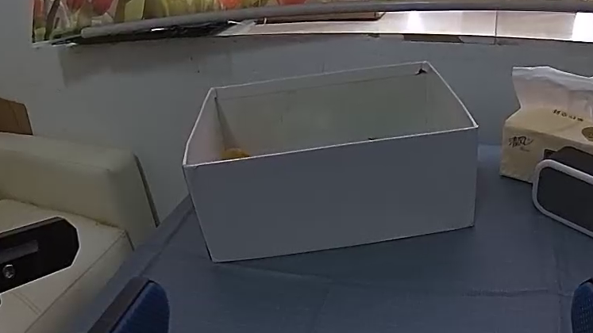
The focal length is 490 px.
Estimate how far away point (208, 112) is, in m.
0.57
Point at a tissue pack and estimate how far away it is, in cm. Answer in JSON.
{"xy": [564, 111], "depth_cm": 54.5}
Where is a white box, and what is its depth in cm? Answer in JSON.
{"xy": [357, 157], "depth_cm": 45.1}
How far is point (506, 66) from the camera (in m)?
0.71
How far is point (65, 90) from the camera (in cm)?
99.7
